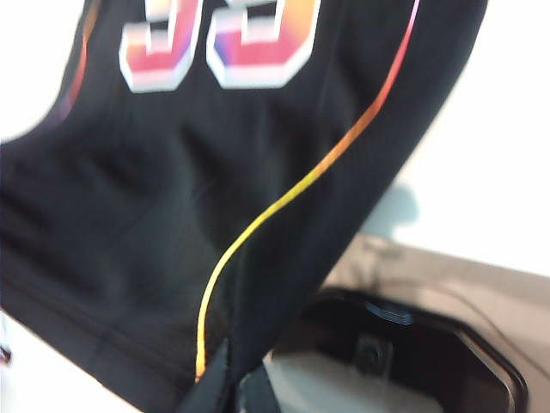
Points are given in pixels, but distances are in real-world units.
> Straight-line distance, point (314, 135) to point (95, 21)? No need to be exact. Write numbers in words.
three hundred six millimetres
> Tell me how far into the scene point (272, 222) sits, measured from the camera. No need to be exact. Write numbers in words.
two hundred sixty millimetres
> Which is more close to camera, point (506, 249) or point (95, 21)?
point (506, 249)
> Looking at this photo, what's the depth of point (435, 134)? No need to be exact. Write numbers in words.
two hundred thirty-five millimetres
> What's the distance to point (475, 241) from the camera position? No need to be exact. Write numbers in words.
two hundred fourteen millimetres
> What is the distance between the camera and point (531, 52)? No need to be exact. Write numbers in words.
two hundred eight millimetres
